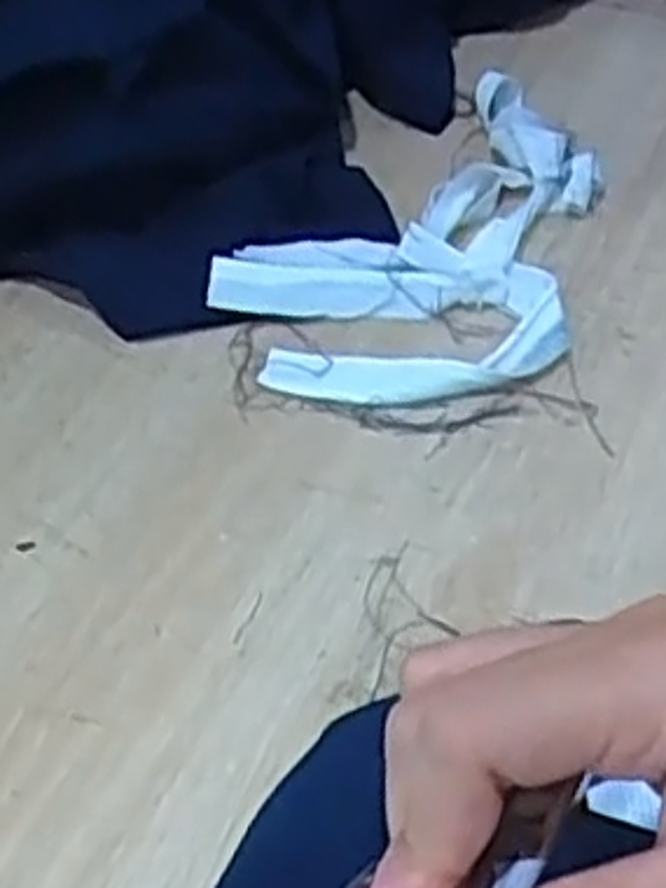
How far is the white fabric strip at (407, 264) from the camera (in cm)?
65.1
